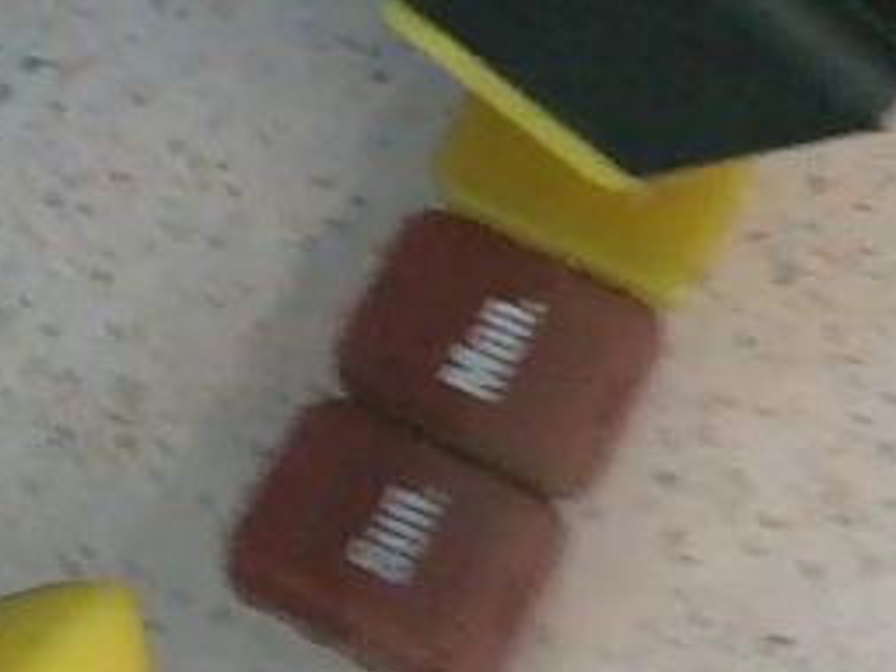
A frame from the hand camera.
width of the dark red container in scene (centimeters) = 4
